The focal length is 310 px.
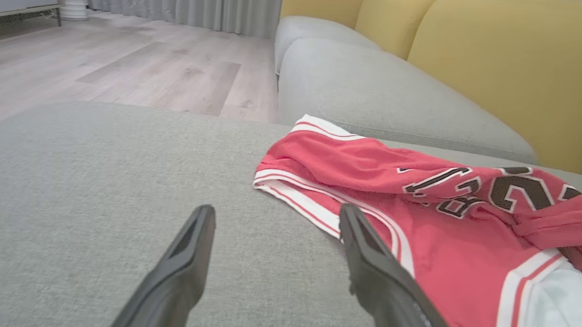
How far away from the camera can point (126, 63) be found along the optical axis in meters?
1.876

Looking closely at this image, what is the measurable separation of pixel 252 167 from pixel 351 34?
1.848m

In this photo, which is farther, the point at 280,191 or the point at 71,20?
the point at 71,20

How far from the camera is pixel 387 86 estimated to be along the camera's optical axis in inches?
32.93

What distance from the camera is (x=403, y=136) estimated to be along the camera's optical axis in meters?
0.661

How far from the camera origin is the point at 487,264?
24.9cm

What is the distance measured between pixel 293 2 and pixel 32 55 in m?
1.884

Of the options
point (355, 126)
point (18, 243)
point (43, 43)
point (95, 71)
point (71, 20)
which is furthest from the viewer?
point (71, 20)

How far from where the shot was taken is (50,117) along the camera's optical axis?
376mm

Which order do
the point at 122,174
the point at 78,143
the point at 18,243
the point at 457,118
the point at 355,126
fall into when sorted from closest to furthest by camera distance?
the point at 18,243 < the point at 122,174 < the point at 78,143 < the point at 355,126 < the point at 457,118

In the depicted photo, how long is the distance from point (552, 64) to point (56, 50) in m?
2.376

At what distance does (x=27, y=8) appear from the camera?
2.024 meters

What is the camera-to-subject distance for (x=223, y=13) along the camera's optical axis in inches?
136.60

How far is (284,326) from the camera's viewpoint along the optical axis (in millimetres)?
184

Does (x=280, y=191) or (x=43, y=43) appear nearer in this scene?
(x=280, y=191)

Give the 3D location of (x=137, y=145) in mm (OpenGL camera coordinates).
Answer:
(-166, 19, -331)

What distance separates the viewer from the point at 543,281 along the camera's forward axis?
24.2cm

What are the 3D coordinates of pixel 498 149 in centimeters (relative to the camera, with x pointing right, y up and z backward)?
(44.9, 2.9, -69.2)

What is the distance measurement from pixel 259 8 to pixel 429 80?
113.49 inches

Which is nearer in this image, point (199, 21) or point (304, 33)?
point (304, 33)

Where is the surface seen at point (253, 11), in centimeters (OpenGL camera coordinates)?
(-40.7, 164.4, -347.2)

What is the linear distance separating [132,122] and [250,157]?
6.59 inches

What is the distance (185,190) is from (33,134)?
208 millimetres
